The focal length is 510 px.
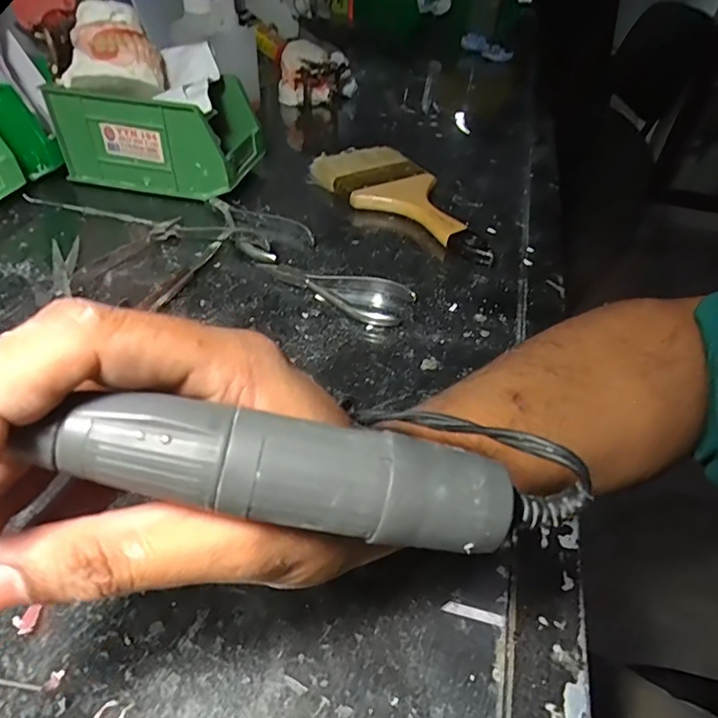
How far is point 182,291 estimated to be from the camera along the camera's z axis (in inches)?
15.12

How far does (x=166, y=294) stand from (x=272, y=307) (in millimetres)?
76

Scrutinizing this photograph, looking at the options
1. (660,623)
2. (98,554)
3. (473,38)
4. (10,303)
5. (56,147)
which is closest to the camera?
(98,554)

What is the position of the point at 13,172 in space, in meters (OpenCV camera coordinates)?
(-0.301, -0.163, 0.447)

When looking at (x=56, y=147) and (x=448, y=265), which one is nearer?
(x=448, y=265)

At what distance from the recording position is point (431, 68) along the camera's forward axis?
4.177 feet

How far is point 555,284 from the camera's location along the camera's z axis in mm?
416

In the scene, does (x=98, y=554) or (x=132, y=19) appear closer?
(x=98, y=554)

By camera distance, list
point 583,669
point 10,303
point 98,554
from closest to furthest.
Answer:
point 98,554 < point 583,669 < point 10,303

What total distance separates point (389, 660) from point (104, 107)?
0.485 metres

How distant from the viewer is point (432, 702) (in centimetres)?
19.8

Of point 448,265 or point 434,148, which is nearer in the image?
point 448,265

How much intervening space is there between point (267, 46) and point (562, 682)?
3.204 ft

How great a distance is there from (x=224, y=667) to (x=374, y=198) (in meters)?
0.396

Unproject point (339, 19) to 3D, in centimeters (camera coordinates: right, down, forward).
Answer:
(-4.6, -81.9, 123.7)

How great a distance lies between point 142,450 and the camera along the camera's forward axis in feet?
0.378

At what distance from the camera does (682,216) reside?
216.6 cm

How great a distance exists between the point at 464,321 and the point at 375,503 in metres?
0.271

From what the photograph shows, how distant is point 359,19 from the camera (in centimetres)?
122.3

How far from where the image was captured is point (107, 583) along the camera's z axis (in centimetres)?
12.2

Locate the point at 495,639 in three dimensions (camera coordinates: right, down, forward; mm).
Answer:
(58, 119, 217)

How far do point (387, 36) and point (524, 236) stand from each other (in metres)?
1.001

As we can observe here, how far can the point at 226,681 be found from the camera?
7.91 inches
